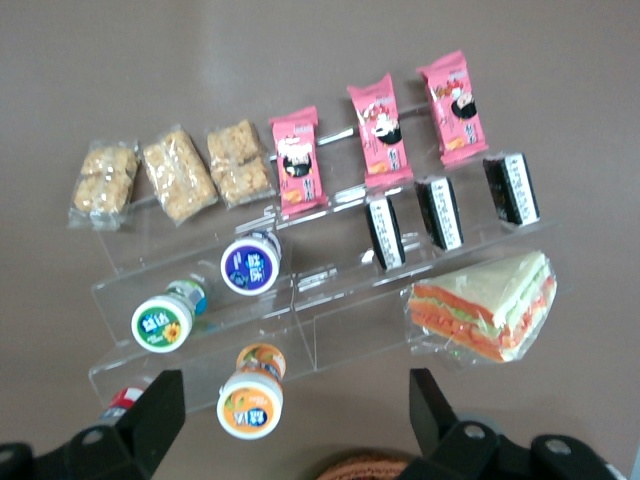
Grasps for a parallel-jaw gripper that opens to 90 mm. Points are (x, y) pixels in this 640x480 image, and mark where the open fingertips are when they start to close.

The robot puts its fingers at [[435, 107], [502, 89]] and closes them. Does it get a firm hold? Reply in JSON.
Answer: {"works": false, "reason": "finger_hits_object"}

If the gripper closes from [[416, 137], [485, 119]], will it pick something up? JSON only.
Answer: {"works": true}

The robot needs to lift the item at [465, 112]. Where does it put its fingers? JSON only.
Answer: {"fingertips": [[414, 128], [483, 111]]}

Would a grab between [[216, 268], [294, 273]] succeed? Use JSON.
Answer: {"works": true}

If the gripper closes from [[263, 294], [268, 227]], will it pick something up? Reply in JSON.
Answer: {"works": true}

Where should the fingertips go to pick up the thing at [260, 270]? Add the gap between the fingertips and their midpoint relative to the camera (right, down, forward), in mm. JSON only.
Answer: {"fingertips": [[224, 237], [284, 282]], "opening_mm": 77, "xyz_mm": [-72, 20, 398]}

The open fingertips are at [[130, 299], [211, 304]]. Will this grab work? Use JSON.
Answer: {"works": true}

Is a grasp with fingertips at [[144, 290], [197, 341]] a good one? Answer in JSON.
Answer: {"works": true}

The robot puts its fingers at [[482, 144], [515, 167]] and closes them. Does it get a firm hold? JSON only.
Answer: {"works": false, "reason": "finger_hits_object"}

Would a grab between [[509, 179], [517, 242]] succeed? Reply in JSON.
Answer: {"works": false, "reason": "finger_hits_object"}

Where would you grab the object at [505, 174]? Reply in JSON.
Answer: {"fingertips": [[480, 203], [534, 177]]}

